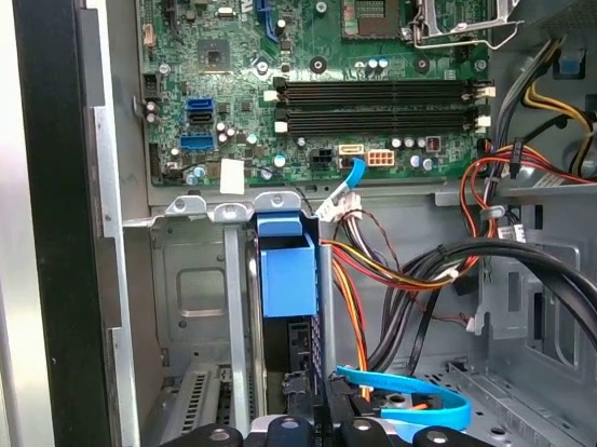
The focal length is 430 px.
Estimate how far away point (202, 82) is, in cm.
29.4
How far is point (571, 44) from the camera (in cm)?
31.4
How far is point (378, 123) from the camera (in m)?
0.302
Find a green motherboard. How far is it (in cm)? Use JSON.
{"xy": [279, 73], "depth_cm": 29.8}
